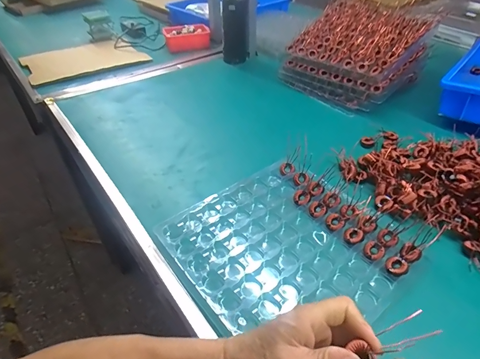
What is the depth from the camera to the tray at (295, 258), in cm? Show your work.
Opposite edges: (259, 170), (373, 321)
Actual size parallel to the image plane ~ 26.8 cm
Size in pixels = sqrt((373 - 259)**2 + (321 - 170)**2) = 189 px
Focal length ~ 320 px
Distance from the camera = focal length * actual size / size in pixels = 320 * 26.8 / 189 = 45.4 cm
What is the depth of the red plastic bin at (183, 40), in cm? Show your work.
Opposite edges: (165, 39), (210, 35)
Actual size parallel to the image plane ~ 15.7 cm
Size in pixels = sqrt((210 - 165)**2 + (39 - 35)**2) = 45 px
Distance from the camera = focal length * actual size / size in pixels = 320 * 15.7 / 45 = 111.6 cm
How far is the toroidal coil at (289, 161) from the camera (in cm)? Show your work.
Opposite edges: (300, 147), (279, 173)
Actual size parallel to the image plane ~ 6.0 cm
Size in pixels = sqrt((300 - 279)**2 + (173 - 147)**2) = 33 px
Distance from the camera = focal length * actual size / size in pixels = 320 * 6.0 / 33 = 58.2 cm
